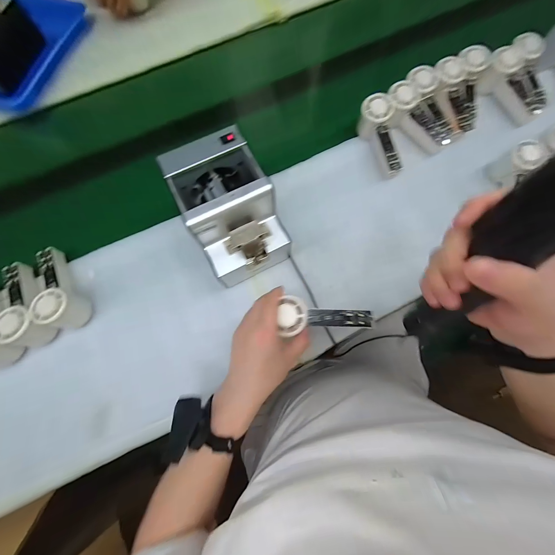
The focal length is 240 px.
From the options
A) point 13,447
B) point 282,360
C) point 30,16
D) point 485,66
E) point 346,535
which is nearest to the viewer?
point 346,535

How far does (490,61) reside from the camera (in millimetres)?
477

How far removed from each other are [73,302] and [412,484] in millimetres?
538

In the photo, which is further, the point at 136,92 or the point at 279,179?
the point at 136,92

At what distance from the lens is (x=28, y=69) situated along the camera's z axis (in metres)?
0.571

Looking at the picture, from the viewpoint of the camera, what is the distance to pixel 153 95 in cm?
70.0

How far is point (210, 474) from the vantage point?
1.064 ft

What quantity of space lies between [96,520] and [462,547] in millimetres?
572

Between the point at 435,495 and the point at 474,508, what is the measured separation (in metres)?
0.024

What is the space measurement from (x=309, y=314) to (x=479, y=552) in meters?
0.236

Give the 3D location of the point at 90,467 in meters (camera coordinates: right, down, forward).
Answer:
(-0.288, 0.293, 0.370)

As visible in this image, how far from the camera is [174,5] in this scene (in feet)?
2.137

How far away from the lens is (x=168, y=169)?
32.7 cm

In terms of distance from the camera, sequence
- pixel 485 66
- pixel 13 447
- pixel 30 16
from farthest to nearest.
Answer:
pixel 30 16 → pixel 485 66 → pixel 13 447

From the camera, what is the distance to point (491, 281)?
0.488 feet

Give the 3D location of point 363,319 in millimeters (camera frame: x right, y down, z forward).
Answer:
(121, 59, 337)

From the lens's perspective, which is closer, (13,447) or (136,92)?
(13,447)

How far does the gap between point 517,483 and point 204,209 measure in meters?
0.394

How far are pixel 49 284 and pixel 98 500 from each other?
0.394 metres

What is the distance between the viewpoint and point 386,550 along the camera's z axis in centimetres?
16.9

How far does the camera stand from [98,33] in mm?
604

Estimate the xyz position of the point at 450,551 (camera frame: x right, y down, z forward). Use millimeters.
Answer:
(114, 180, 158)
